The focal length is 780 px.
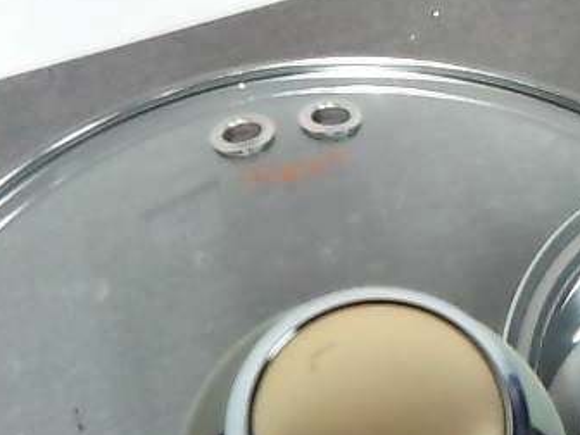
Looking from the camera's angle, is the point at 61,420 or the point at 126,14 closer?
the point at 61,420

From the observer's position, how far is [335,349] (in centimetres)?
10.6

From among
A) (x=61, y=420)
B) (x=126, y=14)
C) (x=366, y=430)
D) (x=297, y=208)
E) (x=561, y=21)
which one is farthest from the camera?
(x=126, y=14)

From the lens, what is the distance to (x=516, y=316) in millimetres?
334

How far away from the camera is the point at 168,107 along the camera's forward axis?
0.19 m

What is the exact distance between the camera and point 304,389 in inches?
4.10

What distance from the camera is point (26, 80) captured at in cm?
64.9

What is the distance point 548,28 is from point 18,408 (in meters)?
0.45

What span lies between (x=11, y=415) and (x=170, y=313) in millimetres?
110

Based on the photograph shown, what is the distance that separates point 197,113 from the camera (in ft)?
0.62

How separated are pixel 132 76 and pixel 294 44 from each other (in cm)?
12.7

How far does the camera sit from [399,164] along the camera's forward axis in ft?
1.71

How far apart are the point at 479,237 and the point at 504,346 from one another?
15.11 inches

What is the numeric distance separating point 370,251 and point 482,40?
0.661 ft

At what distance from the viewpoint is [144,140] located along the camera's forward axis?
0.19 m

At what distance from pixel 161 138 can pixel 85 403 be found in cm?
33.6

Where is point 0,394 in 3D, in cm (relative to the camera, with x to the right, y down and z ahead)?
(-17.6, 10.9, 49.7)

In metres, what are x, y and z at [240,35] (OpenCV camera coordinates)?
(-0.037, -0.143, 0.646)

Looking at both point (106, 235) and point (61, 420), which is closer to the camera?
point (61, 420)

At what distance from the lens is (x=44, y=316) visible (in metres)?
0.53

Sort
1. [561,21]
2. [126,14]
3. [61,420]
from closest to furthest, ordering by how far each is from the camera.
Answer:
[61,420] → [561,21] → [126,14]

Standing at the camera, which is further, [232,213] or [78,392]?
[232,213]

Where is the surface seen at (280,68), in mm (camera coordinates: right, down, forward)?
(-2, -35, 190)
